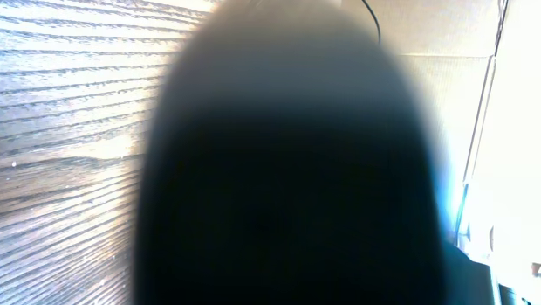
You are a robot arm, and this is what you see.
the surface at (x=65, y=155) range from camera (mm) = 137
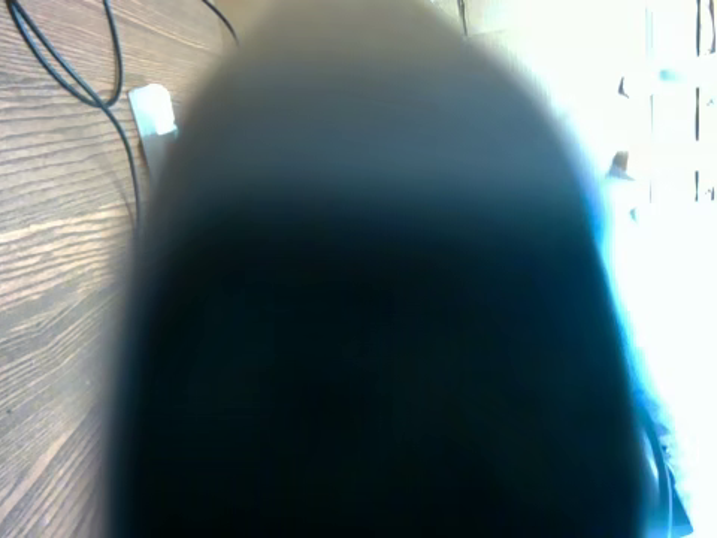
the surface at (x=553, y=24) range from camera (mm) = 884
